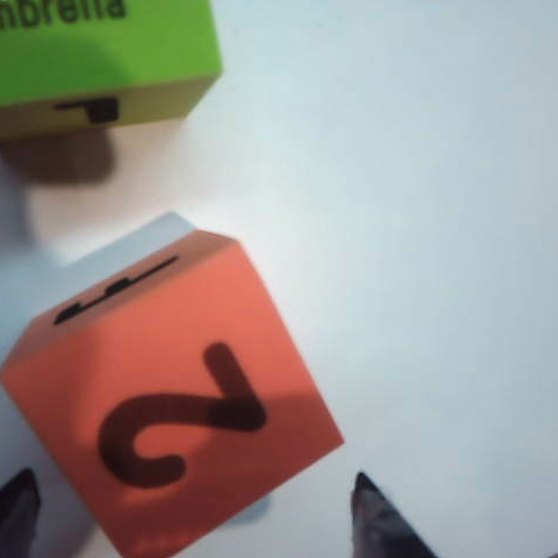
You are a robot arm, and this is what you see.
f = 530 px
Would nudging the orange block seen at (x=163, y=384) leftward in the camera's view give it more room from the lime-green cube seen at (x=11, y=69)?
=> No.
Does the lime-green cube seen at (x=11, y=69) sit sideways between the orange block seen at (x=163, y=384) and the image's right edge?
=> No.
